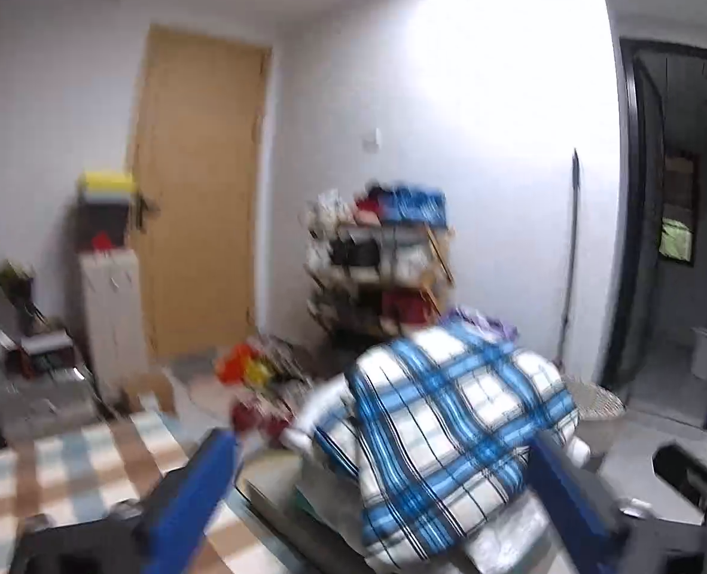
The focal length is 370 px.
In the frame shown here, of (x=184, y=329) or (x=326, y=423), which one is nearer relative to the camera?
(x=326, y=423)

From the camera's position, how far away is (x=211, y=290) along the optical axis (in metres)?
2.213

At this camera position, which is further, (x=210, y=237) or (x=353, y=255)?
(x=210, y=237)

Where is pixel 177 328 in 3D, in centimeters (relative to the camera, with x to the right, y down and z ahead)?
(-108.1, 22.6, 206.6)

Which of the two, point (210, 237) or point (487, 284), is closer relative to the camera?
point (487, 284)

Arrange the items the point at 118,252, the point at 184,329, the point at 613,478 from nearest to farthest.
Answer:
the point at 613,478 → the point at 118,252 → the point at 184,329

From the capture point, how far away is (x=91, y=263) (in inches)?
49.55

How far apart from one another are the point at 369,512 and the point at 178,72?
7.794 ft

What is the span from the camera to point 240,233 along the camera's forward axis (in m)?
2.315

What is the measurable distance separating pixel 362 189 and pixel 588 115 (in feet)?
3.687

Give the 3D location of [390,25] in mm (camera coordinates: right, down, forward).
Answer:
(165, -1416, 1606)

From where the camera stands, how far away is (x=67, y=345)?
107.9 centimetres

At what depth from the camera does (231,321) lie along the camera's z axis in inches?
92.81

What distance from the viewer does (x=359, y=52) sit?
1769 millimetres

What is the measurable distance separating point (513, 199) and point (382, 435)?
1.204 meters

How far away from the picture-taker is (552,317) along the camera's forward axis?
1.202m

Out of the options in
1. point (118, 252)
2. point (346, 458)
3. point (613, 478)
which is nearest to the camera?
point (346, 458)

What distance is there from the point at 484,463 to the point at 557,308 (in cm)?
108.6

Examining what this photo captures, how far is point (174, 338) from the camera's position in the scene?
2.060 metres

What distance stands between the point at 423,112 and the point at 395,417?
59.77 inches

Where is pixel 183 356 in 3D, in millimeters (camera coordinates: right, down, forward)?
(-1072, 405, 2115)

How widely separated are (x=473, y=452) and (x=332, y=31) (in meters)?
2.392

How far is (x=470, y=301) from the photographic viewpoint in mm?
1434
